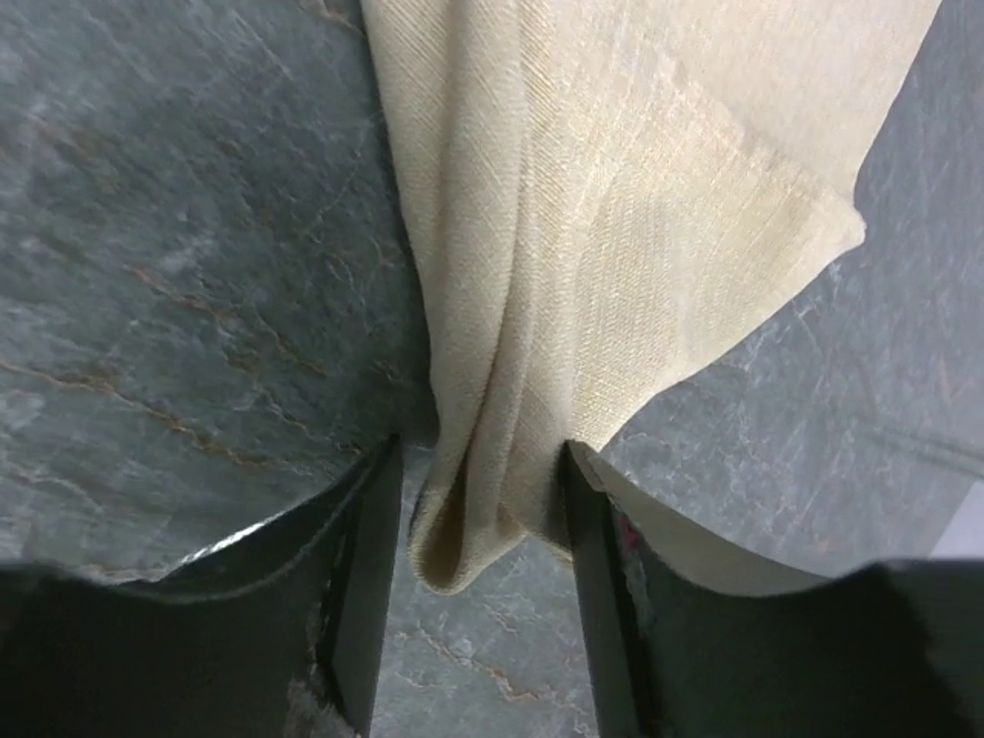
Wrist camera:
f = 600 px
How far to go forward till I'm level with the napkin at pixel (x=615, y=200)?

5.9 cm

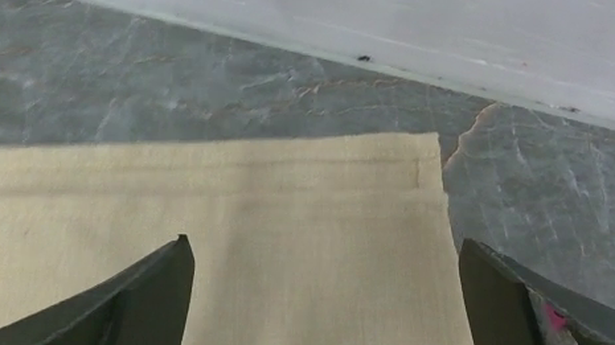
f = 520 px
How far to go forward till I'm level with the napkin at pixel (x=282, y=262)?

2.4 cm

